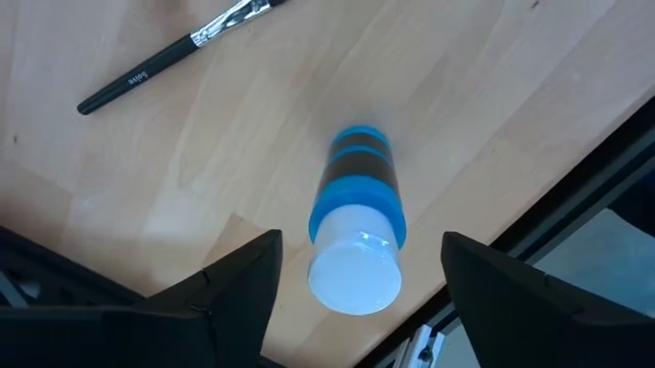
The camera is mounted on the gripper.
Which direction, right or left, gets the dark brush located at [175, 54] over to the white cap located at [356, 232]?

right

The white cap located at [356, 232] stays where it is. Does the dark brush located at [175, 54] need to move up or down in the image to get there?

down

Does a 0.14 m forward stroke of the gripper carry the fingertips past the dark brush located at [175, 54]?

Yes.

